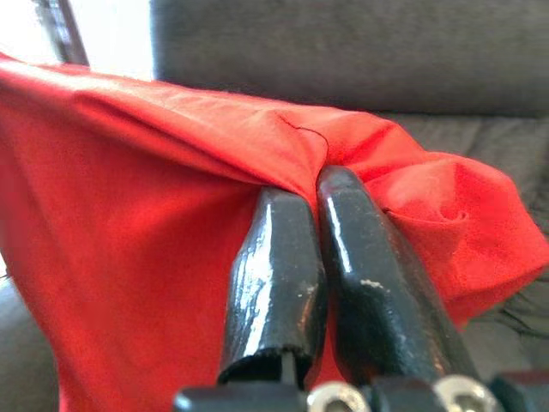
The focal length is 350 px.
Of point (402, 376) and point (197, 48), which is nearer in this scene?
point (402, 376)

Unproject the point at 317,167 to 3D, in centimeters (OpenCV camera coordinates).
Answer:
(1.1, -0.8, 8.6)

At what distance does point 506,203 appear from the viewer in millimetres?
81

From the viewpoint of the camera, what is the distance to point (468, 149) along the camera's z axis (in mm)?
492

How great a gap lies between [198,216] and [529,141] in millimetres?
537

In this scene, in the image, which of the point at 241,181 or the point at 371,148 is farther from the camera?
the point at 371,148

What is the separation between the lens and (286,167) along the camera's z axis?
78 millimetres

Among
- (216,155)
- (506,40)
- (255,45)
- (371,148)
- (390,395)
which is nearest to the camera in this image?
(390,395)

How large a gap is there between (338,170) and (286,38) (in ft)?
1.595

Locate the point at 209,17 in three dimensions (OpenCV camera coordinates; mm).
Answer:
(-102, -291, 551)

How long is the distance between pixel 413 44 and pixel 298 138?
1.475ft

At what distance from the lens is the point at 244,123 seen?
0.091 m

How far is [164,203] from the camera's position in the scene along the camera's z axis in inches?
3.90

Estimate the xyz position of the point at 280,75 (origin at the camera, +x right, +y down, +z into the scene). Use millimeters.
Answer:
(10, -194, 534)

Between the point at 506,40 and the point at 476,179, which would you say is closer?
the point at 476,179

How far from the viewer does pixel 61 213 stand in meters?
0.144

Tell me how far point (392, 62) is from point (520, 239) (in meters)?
0.452

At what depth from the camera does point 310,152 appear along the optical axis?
0.292 feet

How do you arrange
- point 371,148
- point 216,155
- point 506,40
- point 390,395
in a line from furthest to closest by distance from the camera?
point 506,40 → point 371,148 → point 216,155 → point 390,395

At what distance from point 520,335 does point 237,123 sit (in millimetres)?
630

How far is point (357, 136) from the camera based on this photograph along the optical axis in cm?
10.5

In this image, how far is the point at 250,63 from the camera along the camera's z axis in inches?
21.44
